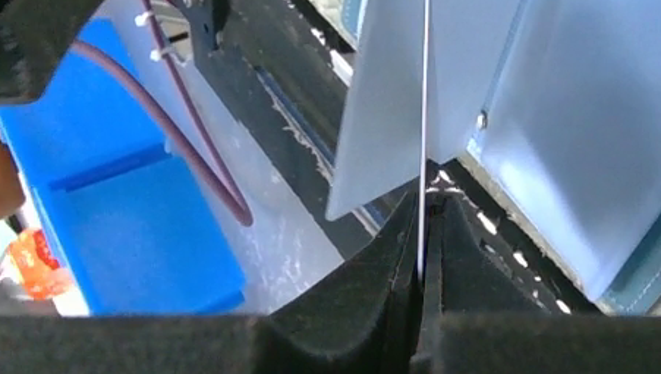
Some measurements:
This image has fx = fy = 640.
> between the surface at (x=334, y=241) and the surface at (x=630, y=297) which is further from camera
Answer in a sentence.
In this photo, of the surface at (x=334, y=241) and the surface at (x=630, y=297), the more distant one is the surface at (x=334, y=241).
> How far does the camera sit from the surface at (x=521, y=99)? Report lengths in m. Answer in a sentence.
Along the camera's viewing axis, the surface at (x=521, y=99) is 0.182 metres out.
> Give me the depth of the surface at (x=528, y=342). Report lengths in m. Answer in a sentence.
The distance between the lens and the surface at (x=528, y=342) is 0.032 metres.
